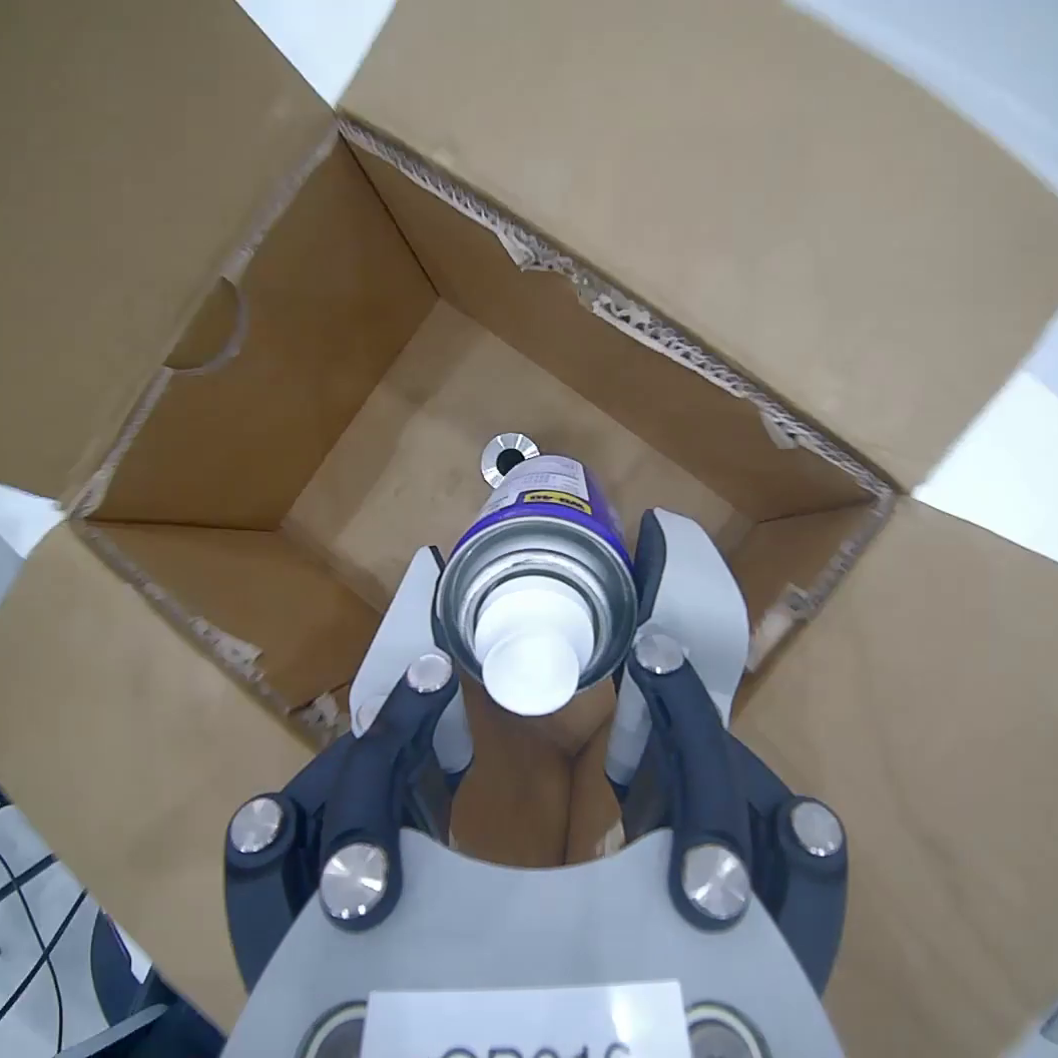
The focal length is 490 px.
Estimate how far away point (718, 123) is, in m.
0.184
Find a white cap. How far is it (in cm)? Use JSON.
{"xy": [534, 633], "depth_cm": 8.8}
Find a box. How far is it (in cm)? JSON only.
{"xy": [689, 243], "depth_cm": 19.2}
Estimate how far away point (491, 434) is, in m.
0.361
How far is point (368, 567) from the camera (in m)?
0.368
